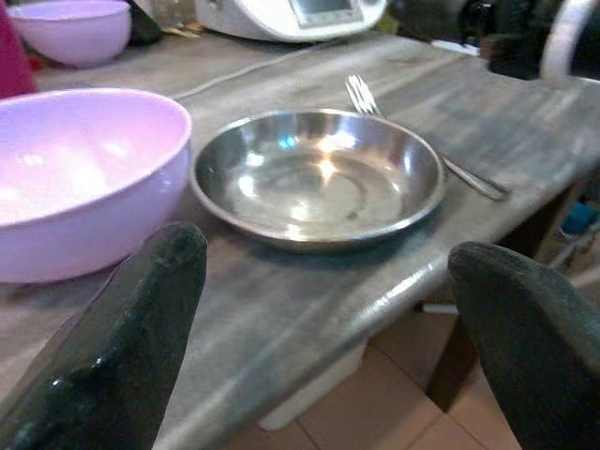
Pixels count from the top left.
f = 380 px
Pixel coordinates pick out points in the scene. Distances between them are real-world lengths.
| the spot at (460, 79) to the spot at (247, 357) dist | 424mm |
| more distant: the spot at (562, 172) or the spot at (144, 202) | the spot at (562, 172) |
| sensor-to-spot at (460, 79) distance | 449mm |
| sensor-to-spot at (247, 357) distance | 163mm |
